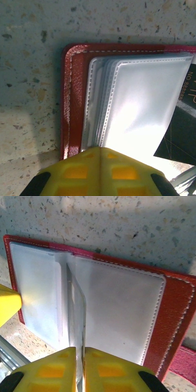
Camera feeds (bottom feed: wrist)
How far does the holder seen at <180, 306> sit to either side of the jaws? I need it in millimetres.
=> right 47
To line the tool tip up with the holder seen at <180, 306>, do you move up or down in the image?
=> up
